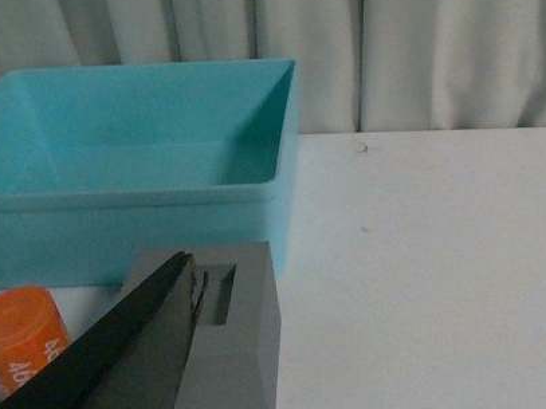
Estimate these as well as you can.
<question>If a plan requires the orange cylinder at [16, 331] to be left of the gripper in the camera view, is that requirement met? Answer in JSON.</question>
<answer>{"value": "yes"}</answer>
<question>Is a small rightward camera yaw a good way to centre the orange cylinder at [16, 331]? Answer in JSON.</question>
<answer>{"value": "no"}</answer>
